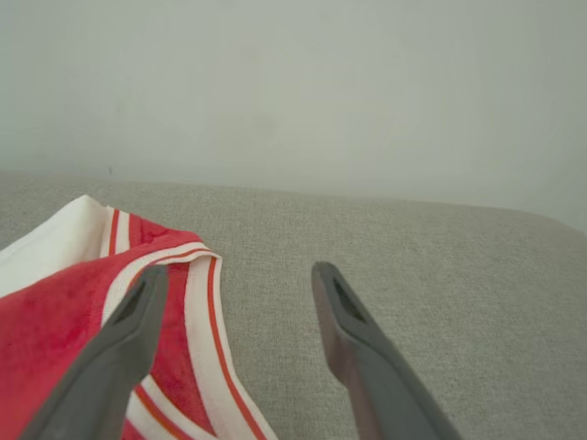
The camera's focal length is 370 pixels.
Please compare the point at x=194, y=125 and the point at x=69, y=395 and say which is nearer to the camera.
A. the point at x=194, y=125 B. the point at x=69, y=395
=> B. the point at x=69, y=395
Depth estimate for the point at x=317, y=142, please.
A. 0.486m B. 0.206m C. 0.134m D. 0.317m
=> A. 0.486m
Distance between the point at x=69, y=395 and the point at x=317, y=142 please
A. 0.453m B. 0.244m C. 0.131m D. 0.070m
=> A. 0.453m
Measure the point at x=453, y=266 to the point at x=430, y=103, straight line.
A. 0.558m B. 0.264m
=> B. 0.264m
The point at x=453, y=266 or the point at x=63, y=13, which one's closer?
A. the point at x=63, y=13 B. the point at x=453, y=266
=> B. the point at x=453, y=266
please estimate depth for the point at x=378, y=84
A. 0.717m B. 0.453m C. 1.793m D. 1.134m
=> B. 0.453m
